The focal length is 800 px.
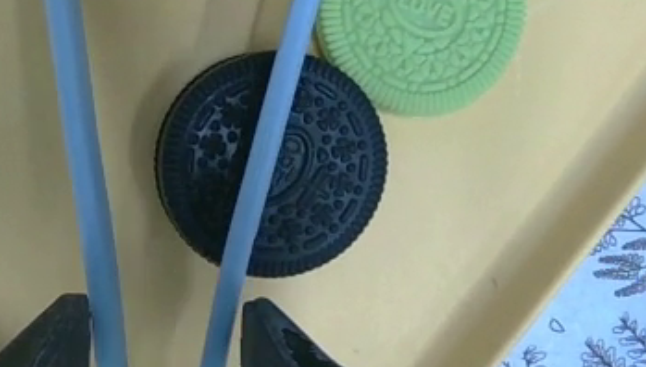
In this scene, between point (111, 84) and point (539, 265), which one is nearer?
point (111, 84)

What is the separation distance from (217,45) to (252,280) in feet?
0.166

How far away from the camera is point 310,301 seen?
6.98 inches

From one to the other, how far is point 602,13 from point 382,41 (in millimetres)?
54

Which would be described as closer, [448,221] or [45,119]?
[45,119]

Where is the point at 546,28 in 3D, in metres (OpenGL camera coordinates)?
(0.047, 0.033, -0.188)

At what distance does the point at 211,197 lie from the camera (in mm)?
156

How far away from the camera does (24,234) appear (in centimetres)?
15.9

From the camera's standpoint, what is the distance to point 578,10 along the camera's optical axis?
0.190 meters

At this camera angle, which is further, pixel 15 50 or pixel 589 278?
pixel 589 278

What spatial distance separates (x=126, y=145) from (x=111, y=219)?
1.6 centimetres

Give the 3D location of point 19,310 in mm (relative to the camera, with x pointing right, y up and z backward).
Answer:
(-64, -27, -160)

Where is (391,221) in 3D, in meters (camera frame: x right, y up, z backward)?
(0.014, -0.008, -0.181)

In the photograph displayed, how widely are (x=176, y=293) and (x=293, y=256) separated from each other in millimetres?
27

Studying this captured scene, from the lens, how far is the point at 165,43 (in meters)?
0.165

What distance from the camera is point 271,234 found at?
0.160 meters

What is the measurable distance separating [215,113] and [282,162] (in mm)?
16

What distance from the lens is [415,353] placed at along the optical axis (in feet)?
0.608

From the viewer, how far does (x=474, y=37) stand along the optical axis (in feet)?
0.575

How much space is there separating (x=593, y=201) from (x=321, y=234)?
0.211 feet

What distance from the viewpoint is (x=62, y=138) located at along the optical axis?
6.30 inches
